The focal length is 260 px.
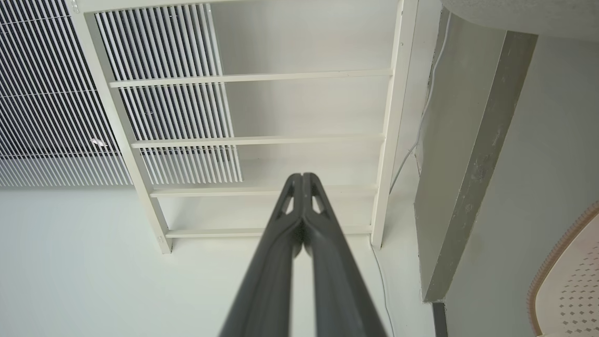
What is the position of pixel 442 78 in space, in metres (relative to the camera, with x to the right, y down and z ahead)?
(0.440, -0.276, 0.771)

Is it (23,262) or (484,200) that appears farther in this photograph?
(23,262)

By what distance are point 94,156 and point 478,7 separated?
129.6 centimetres

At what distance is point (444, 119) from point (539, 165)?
0.294m

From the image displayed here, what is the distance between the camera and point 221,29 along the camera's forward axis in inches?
33.75

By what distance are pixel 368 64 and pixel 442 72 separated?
9.78 inches

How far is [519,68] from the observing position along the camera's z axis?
536 millimetres

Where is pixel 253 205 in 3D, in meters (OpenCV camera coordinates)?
(-0.187, 0.152, 1.048)

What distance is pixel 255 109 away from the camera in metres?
1.005

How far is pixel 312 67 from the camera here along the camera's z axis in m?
0.918

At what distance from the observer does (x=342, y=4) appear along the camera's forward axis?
814 millimetres

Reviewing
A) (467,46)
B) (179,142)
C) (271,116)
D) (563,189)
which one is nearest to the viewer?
(563,189)

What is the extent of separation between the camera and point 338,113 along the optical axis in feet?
3.300

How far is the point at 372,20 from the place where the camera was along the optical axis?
0.836 meters

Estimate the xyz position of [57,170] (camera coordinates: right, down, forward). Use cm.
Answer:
(-106.4, 1.1, 105.8)

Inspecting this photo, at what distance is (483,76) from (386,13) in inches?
16.23

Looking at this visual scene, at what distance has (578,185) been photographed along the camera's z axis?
0.449m

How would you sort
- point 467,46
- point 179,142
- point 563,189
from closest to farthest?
point 563,189, point 467,46, point 179,142

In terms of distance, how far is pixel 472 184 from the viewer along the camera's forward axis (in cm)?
69.2

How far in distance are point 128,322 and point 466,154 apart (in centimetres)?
127.8

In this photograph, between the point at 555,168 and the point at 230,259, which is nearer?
the point at 555,168

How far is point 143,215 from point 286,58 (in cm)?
86.5

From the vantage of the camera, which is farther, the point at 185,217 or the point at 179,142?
the point at 185,217
